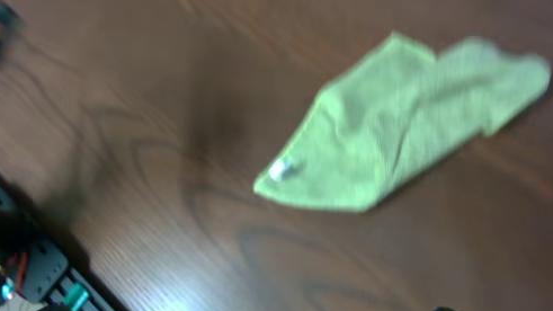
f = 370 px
Ignoring the half of the frame that the part of the duller green cloth near (412,101) is in, which half remains to look at, left or right? Answer: Left.
To slide the duller green cloth near (412,101) to the nearest side edge of the photo, which way should it move, left or right? Answer: Right.
